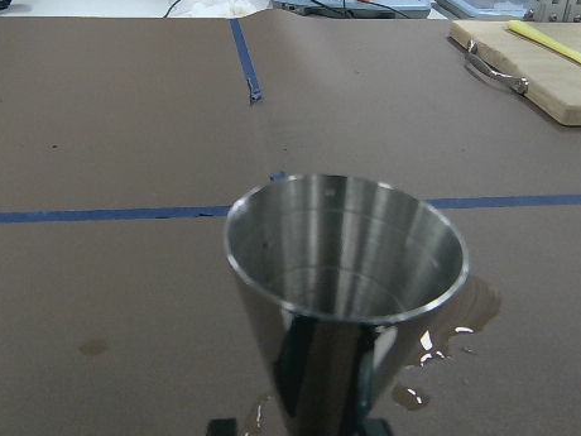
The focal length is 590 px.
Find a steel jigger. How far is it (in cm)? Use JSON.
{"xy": [345, 272], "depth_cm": 14.2}
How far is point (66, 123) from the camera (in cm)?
42.8
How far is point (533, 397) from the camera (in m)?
0.23
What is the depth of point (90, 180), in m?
0.36
